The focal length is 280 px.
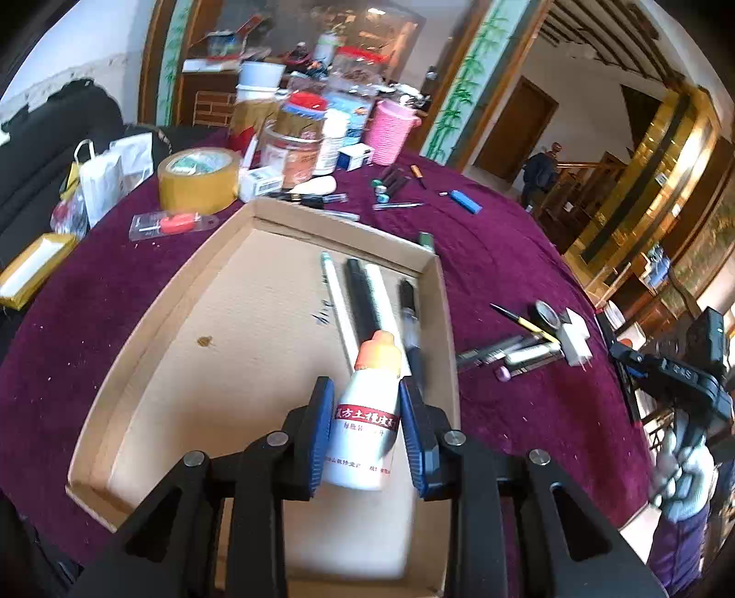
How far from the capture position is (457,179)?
2.253 ft

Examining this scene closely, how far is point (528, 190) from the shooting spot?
2.81 m

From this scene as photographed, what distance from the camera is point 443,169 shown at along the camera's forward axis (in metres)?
0.70

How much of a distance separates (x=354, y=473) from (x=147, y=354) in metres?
0.16

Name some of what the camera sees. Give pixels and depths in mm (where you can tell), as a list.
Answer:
- blue lighter (465, 202): 550 mm
- gold box (32, 267)
- pink cup (391, 134): 492 mm
- yellow tape roll (198, 180): 245 mm
- shallow cardboard tray (221, 350): 185 mm
- orange cap (379, 353): 119 mm

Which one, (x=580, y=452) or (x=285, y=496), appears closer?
(x=285, y=496)

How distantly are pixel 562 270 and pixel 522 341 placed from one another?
393mm

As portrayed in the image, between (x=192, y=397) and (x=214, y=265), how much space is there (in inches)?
4.70

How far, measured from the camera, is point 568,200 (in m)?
2.81

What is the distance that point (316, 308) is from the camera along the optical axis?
238 mm

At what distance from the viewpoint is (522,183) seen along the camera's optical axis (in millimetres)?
4198

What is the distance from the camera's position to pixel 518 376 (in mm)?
279

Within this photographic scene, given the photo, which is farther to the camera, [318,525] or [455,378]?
[455,378]

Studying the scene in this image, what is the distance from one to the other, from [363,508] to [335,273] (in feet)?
0.67

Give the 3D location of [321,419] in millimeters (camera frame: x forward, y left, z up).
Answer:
(86, 14, -36)

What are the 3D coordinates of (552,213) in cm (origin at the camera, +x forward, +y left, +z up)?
(286.4, -235.7, 120.9)

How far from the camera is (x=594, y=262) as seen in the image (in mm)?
1723

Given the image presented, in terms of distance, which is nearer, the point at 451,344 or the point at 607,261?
the point at 451,344
